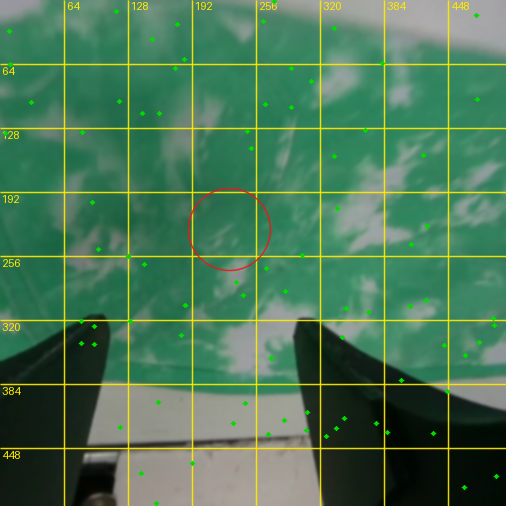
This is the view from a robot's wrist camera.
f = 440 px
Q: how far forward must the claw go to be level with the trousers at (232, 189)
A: roughly 12.6 cm
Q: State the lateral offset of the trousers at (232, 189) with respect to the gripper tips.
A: right by 1.4 cm
